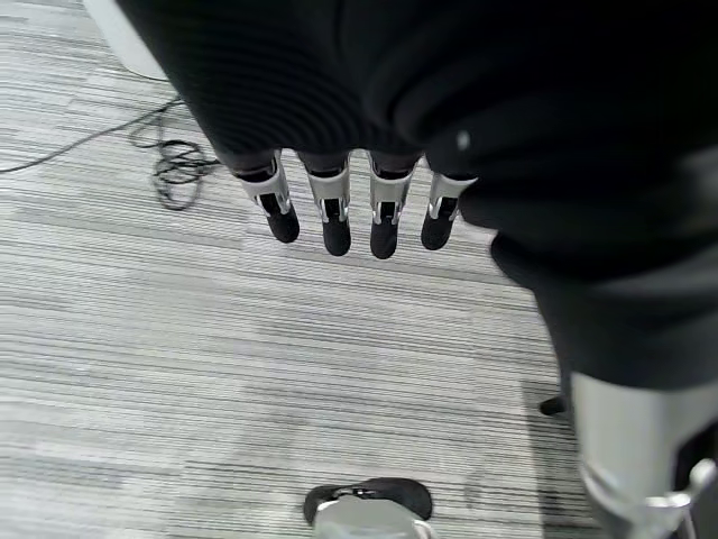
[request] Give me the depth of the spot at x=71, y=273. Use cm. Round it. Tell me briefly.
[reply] Relative to the camera, the spot at x=71, y=273 sits at a depth of 60cm.
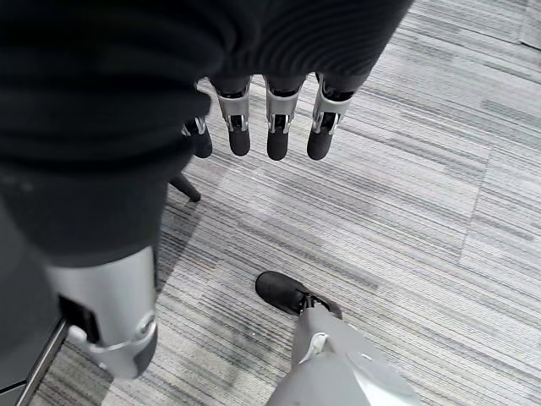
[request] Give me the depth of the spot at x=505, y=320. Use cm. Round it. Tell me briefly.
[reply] Relative to the camera, the spot at x=505, y=320 sits at a depth of 52cm.
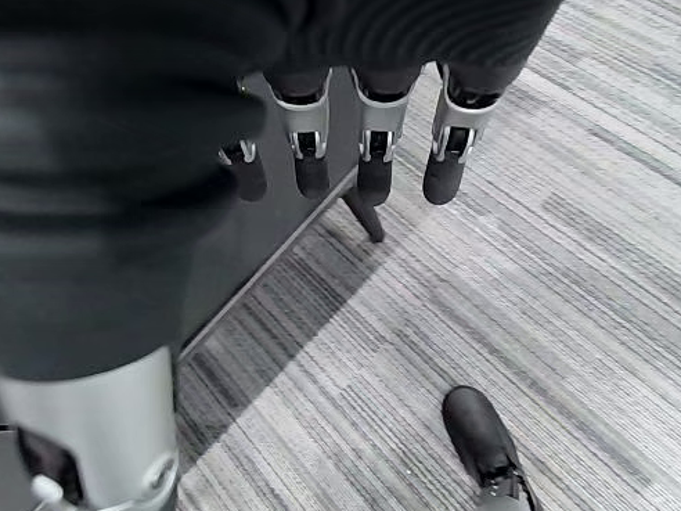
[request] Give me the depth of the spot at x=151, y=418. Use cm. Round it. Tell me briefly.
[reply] Relative to the camera, the spot at x=151, y=418 sits at a depth of 8cm.
